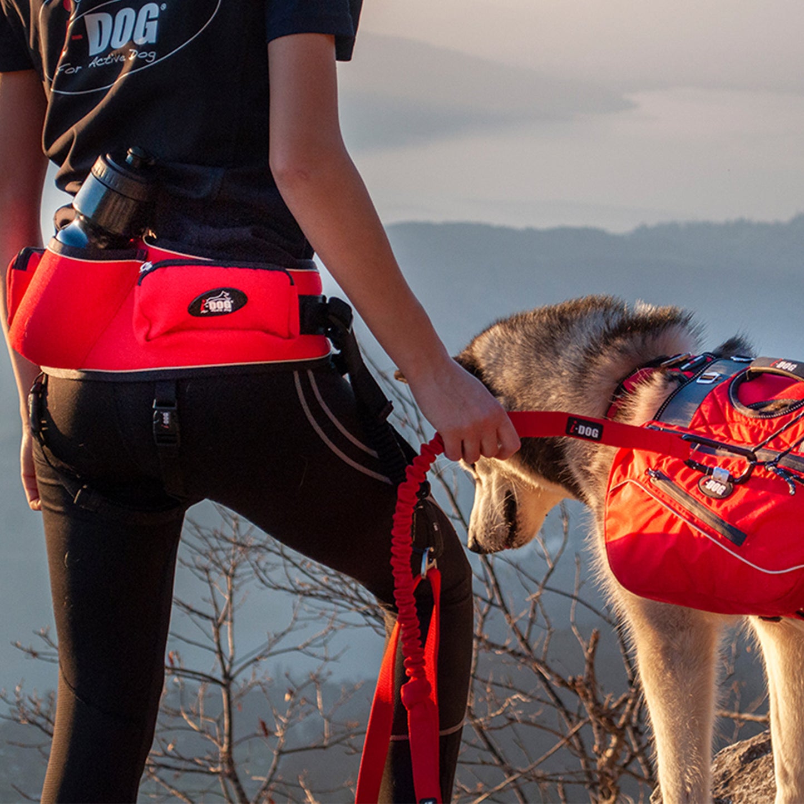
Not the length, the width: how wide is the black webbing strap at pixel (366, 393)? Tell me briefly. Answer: Probably around 0.1 ft.
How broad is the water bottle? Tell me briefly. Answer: About 0.3 ft, judging by the image.
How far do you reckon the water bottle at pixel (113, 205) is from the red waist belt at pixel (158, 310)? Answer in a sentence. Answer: My estimate is 0.4 ft.
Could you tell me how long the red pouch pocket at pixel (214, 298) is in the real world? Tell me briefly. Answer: Around 0.6 ft long.
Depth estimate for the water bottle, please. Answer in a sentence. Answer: I'd estimate 4.8 ft.
